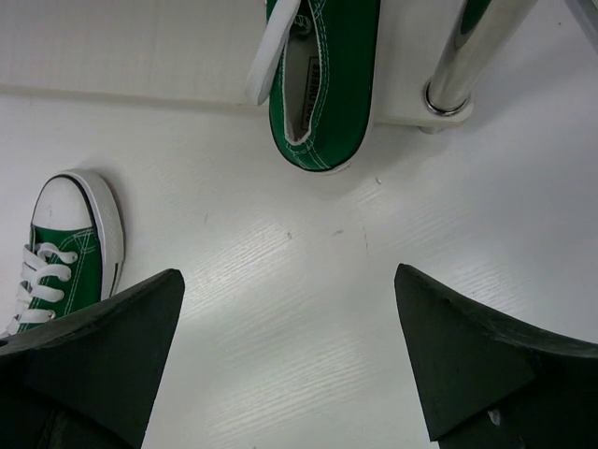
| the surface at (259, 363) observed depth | 0.342 m. |
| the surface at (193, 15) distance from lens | 0.282 m. |
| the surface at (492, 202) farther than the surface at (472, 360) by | 0.221 m. |
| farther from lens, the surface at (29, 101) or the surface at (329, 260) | The surface at (29, 101). |
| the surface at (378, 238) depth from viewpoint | 0.321 m. |
